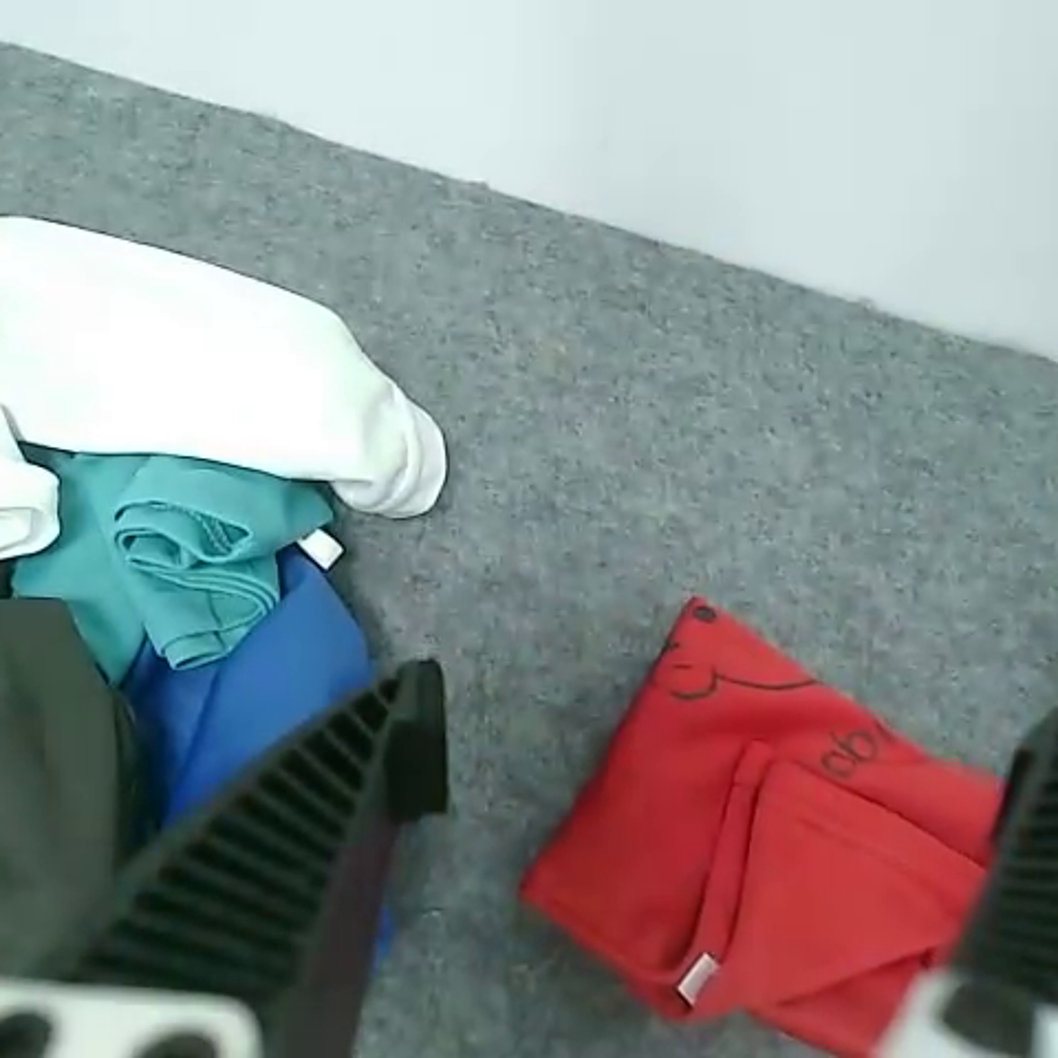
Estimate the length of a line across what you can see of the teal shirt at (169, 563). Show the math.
True size ≈ 6.3 cm
Edges: (161, 655), (179, 458)
Size in pixels = √((179 - 161)² + (655 - 458)²) = 198 px
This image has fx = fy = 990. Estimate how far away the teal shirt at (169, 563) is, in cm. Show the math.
Distance = focal length × true size / size in pixels = 990 × 6.3 / 198 = 31.5 cm
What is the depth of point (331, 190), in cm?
47.3
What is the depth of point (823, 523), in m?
0.45
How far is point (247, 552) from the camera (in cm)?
30.8
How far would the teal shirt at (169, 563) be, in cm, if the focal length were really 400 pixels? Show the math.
Distance = focal length × true size / size in pixels = 400 × 6.3 / 198 = 12.7 cm
